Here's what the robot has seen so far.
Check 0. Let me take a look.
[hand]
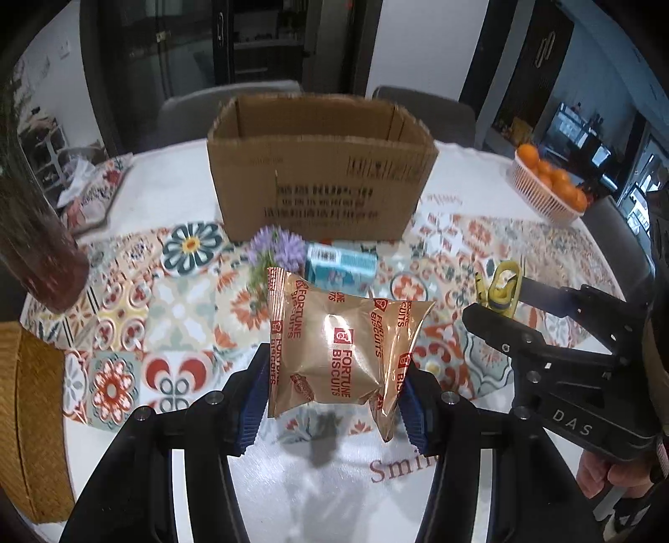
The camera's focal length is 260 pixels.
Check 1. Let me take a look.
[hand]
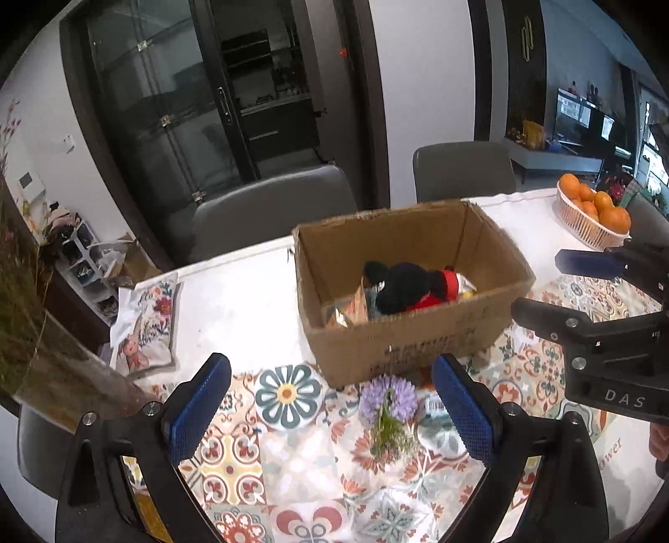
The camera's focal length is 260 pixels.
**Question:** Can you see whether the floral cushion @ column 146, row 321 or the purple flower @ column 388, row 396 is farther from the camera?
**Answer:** floral cushion

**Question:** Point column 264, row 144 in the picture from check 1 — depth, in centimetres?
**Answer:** 271.7

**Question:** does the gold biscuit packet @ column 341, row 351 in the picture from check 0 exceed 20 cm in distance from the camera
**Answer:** No

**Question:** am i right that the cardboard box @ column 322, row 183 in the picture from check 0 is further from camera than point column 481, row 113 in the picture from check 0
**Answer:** No

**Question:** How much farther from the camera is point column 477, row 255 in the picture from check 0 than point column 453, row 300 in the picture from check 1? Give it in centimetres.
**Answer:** 5.2

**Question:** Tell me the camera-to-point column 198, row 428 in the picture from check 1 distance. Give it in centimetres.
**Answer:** 7.5

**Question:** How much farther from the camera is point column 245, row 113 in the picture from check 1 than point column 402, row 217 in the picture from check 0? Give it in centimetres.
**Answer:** 208.2

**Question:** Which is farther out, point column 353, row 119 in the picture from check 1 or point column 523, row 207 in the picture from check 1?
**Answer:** point column 353, row 119 in the picture from check 1

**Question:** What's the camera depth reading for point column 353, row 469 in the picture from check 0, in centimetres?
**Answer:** 19.7

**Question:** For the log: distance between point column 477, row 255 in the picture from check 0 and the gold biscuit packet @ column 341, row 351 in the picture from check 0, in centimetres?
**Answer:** 35.9

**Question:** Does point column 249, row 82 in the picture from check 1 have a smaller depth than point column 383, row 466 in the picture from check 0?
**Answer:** No

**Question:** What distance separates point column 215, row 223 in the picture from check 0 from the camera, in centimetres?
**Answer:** 33.6

